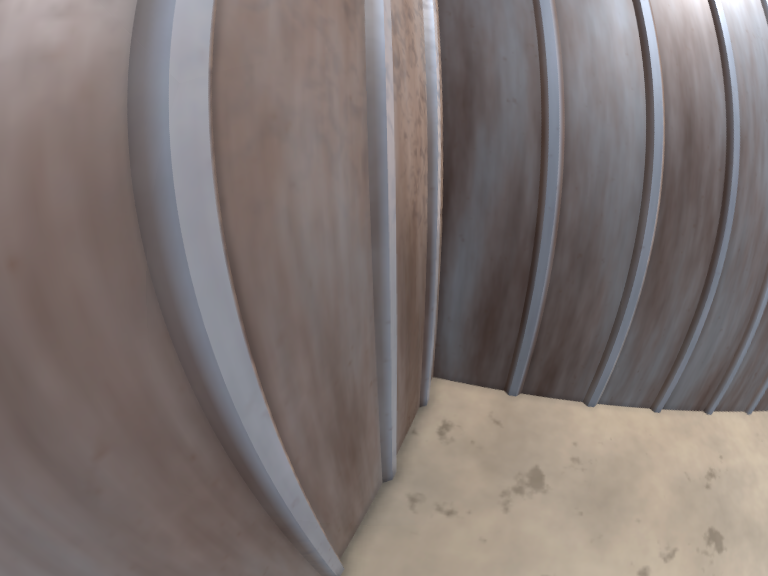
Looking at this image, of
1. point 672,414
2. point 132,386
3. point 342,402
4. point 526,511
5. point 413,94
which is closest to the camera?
point 132,386

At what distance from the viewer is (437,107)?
0.46 m

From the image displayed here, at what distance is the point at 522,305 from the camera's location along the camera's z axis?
2.165 ft

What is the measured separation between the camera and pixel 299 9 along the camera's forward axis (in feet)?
0.50

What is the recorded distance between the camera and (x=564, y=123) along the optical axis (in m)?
0.47

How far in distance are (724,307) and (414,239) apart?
2.726 ft

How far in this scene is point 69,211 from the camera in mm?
69

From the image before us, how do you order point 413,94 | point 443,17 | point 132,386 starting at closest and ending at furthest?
point 132,386, point 413,94, point 443,17

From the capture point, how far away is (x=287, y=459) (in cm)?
20.8

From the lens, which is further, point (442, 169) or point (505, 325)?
point (505, 325)

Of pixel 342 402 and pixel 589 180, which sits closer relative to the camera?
pixel 342 402

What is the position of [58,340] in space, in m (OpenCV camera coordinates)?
(-0.130, 0.021, 0.069)

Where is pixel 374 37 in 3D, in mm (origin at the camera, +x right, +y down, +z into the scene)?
(-10, -264, 243)

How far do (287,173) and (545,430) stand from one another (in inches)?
30.06

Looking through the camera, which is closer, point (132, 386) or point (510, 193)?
point (132, 386)

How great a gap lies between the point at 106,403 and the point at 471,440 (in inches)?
27.38

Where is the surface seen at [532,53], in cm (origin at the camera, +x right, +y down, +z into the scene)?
(30.3, -47.9, 43.4)

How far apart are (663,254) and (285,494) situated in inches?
31.28

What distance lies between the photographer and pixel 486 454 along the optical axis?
58.0 cm

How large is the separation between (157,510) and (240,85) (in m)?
0.25

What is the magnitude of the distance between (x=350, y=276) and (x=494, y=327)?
52.3cm

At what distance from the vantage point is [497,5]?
1.342 ft

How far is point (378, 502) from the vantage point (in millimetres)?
488
